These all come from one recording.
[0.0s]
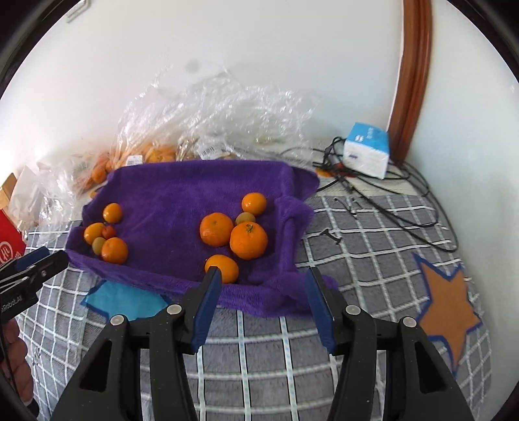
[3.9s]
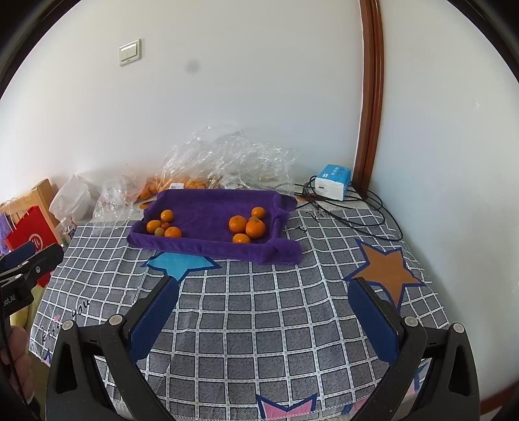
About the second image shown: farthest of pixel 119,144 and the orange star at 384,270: pixel 119,144
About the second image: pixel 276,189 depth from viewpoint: 22.7 inches
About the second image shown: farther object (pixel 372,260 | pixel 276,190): pixel 276,190
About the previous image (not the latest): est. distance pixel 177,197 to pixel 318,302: 10.9 inches
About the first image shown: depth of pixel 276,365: 5.9 inches
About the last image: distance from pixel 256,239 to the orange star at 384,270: 10.8 inches
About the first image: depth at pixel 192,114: 13.7 inches
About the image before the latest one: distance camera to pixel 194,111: 13.5 inches
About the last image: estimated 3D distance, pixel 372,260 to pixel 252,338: 11.0 inches
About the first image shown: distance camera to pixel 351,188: 11.9 inches
